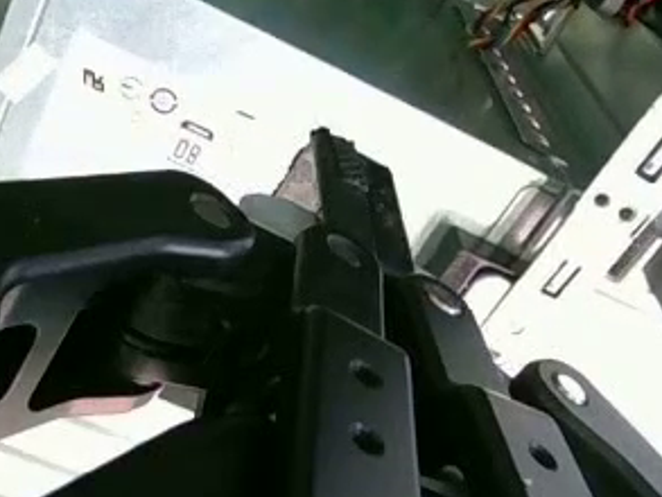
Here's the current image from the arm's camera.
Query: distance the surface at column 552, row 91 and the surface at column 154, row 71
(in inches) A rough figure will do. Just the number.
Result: 5
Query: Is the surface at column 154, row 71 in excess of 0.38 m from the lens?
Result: No.
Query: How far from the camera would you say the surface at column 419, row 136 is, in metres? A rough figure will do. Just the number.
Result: 0.22
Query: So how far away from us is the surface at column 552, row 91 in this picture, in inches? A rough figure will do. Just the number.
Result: 11
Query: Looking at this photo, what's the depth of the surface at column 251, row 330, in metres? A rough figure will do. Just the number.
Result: 0.11
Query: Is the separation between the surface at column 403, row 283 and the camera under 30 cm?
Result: Yes.
